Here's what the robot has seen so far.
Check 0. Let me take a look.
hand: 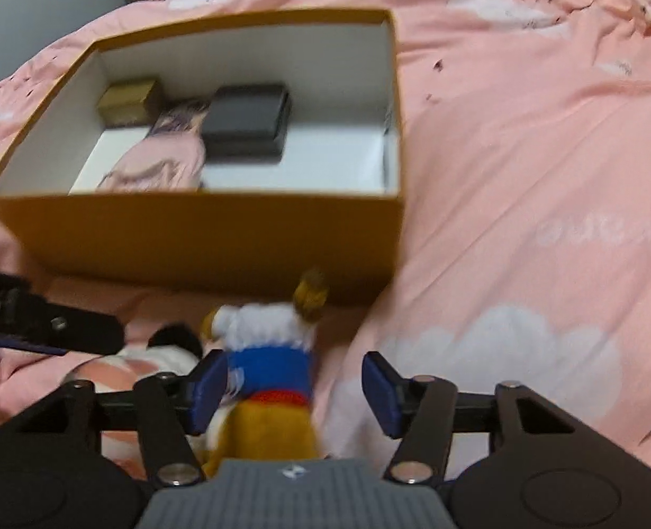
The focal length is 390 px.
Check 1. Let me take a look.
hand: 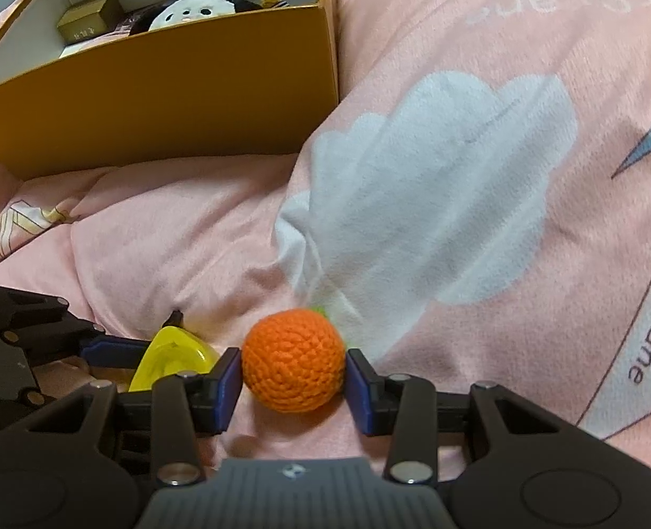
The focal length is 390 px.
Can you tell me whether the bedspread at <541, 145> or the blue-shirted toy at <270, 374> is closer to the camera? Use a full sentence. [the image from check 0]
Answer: Of the blue-shirted toy at <270, 374> and the bedspread at <541, 145>, the one nearer the lens is the blue-shirted toy.
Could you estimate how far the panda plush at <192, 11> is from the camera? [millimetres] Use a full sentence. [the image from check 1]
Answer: Relative to the camera, the panda plush at <192, 11> sits at a depth of 228 millimeters.
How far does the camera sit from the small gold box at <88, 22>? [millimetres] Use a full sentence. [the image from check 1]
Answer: The small gold box at <88, 22> sits 294 millimeters from the camera.
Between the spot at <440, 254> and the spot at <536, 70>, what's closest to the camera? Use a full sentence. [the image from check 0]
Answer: Of the spot at <440, 254> and the spot at <536, 70>, nearest the camera position is the spot at <440, 254>.
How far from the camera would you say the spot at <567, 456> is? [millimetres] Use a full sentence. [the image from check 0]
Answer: The depth of the spot at <567, 456> is 54 millimeters.
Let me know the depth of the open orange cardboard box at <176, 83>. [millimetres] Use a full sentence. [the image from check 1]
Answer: The open orange cardboard box at <176, 83> appears at a camera distance of 201 millimeters.
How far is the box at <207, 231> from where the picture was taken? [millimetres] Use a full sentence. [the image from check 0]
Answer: The distance between the camera and the box at <207, 231> comes out to 215 millimeters.
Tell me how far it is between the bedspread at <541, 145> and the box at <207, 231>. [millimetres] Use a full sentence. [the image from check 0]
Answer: As the crow flies, the bedspread at <541, 145> to the box at <207, 231> is 220 millimeters.
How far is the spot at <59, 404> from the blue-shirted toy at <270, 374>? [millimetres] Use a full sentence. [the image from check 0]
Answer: The spot at <59, 404> and the blue-shirted toy at <270, 374> are 133 millimeters apart.
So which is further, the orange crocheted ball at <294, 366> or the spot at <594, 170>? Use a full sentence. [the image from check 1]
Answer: For the orange crocheted ball at <294, 366> versus the spot at <594, 170>, the deeper object is the orange crocheted ball at <294, 366>.
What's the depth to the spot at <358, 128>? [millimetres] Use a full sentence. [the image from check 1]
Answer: Measured from the camera, the spot at <358, 128> is 174 millimeters away.
